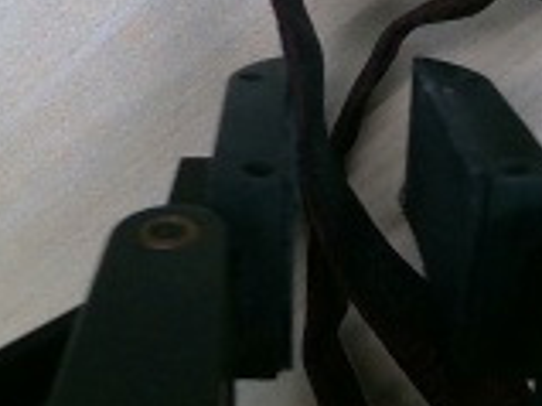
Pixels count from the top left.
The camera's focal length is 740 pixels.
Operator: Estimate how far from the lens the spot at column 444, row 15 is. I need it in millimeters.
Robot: 106 mm
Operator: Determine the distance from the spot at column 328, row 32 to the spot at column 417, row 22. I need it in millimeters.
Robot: 14 mm
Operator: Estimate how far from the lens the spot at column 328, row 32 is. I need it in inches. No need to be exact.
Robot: 4 in
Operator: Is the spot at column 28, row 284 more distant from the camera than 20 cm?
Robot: no
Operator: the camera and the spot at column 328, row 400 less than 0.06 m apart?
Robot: no
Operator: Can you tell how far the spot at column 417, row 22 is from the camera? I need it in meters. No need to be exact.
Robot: 0.11 m
